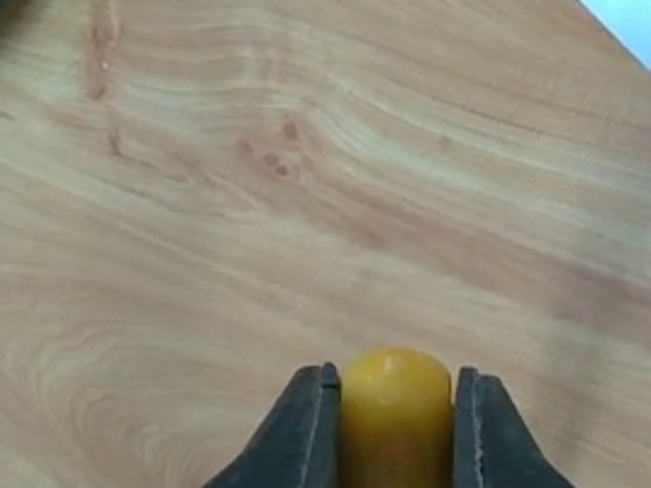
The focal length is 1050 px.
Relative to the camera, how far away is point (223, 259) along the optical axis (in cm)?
32.0

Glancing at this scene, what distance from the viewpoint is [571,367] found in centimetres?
24.5

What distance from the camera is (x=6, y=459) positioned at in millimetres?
395

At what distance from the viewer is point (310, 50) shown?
298 mm

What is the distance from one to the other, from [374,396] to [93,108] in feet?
0.830

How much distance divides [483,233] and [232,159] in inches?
3.60

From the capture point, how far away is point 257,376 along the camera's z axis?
1.021 ft

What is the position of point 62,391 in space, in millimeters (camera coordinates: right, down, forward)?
(-92, 52, 373)

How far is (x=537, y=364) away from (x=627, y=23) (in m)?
0.084

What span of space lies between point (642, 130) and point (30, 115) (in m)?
0.234

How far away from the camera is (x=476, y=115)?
262 mm

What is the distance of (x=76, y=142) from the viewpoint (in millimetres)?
366

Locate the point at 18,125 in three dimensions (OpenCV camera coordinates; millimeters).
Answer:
(-111, -43, 389)

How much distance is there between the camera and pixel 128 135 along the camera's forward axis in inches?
13.77

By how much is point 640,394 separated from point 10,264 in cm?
24.7

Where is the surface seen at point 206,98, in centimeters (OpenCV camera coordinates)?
(-3.6, -4.4, 32.5)

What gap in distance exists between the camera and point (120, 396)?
35.3cm

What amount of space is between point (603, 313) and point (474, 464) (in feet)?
0.474
